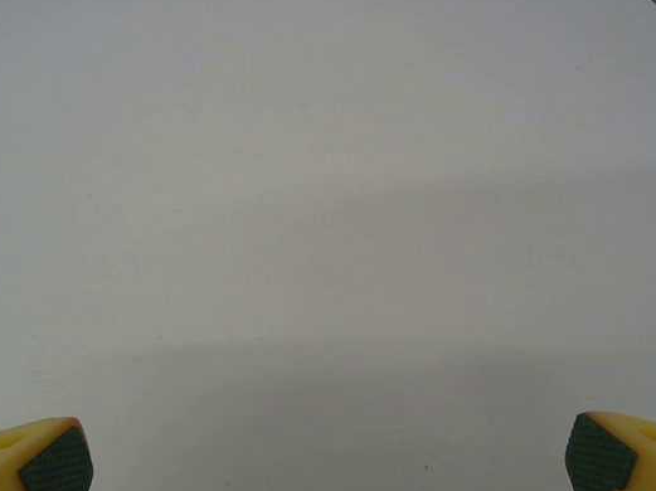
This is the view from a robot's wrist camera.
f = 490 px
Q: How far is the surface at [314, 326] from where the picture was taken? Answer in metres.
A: 0.173 metres.
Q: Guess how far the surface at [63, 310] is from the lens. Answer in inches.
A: 7.1 inches.
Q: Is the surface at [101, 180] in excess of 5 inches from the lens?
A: Yes.
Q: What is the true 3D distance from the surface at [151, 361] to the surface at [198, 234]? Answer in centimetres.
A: 5.7 centimetres.
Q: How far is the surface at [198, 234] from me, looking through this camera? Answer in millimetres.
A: 202 millimetres.
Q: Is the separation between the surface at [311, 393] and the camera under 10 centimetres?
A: No.
